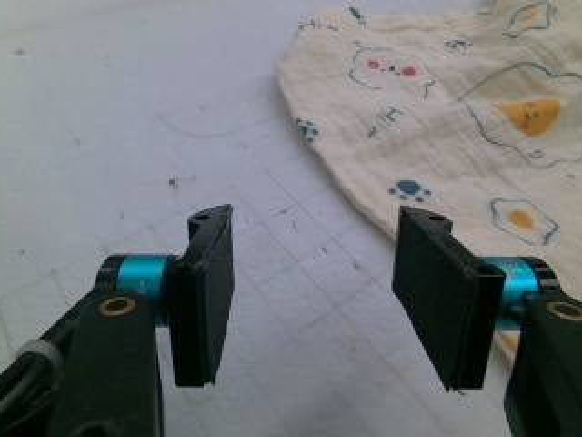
Prompt: Is the distance from the camera to the spot at (277, 73) smaller than the distance from the camera to the spot at (231, 325)?
Response: No

Prompt: Estimate the camera's range to the cloth at (528, 110). (in metres) Number only.
Response: 0.233

Prompt: Camera-to-spot at (264, 226) range, in metres? Number only.
Response: 0.168

Prompt: Tell which is farther away: the spot at (490, 219) or the spot at (240, 272).
Response: spot at (490, 219)

Prompt: Is the spot at (260, 177) nearer than 0.09 metres to the camera or not?
Response: No

Prompt: What distance is the spot at (535, 81) from the camera at, in metres? Number only.
Response: 0.250

Prompt: How far would I have to move to get from the cloth at (528, 110) to the spot at (535, 81) in a straight line, in metres? Number only.
Response: 0.032

